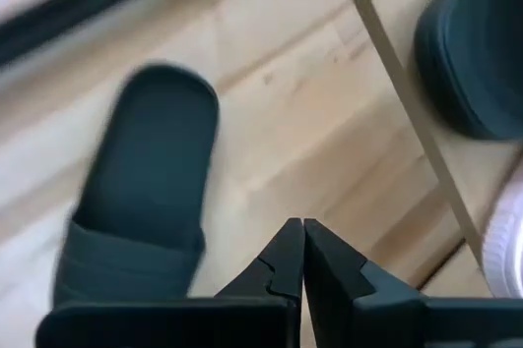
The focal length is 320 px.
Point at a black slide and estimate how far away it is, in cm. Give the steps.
Position in the image: (133, 250)
Edges: (88, 179), (201, 208)
Apparent size = √((201 - 88)² + (208 - 179)²) = 117 px
True size ≈ 8.2 cm
Depth = focal length · true size / apparent size = 320 · 8.2 / 117 = 22.4 cm
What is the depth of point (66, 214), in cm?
24.9
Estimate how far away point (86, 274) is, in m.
0.20
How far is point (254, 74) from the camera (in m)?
0.29
